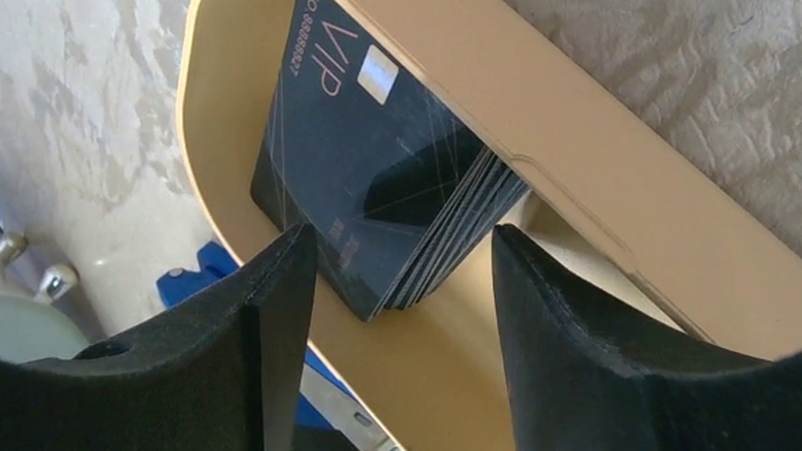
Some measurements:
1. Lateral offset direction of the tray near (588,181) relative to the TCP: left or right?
Going by the photo, right.
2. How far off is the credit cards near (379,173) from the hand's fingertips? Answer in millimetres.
It's 20 mm.
